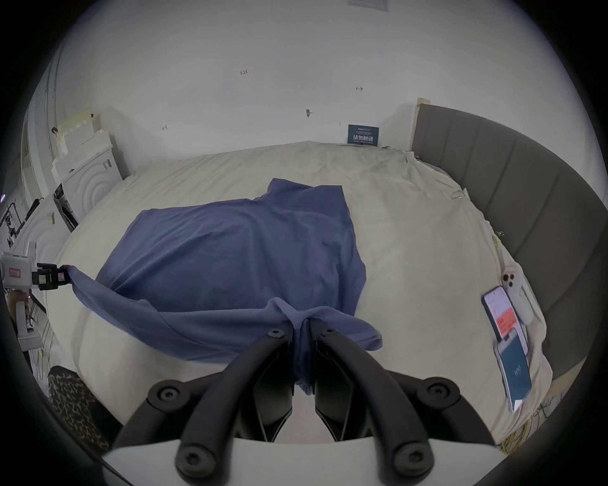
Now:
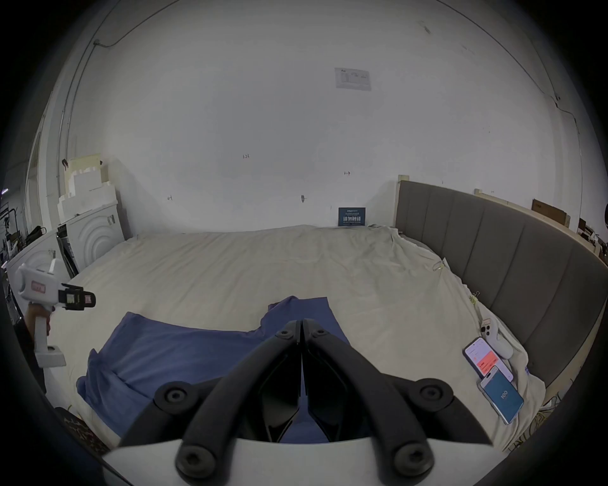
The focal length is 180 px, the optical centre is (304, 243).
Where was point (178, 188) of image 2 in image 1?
[172, 116]
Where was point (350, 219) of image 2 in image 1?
[360, 138]
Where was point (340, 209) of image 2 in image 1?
[350, 126]
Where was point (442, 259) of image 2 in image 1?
[462, 189]
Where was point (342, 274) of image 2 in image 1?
[346, 184]
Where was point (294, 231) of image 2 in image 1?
[297, 146]
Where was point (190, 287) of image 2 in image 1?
[176, 203]
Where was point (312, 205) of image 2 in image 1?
[319, 121]
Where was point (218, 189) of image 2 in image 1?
[215, 109]
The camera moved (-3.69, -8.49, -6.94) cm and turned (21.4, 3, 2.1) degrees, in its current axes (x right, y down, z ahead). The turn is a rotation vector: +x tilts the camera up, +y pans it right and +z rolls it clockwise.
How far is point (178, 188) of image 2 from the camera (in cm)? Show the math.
Match in image 1: (172, 116)
Lens distortion: too large to triangulate
Estimated depth: about 104.3 cm
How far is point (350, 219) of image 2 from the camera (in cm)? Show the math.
Match in image 1: (360, 138)
Lens distortion: too large to triangulate
Estimated depth: about 113.1 cm
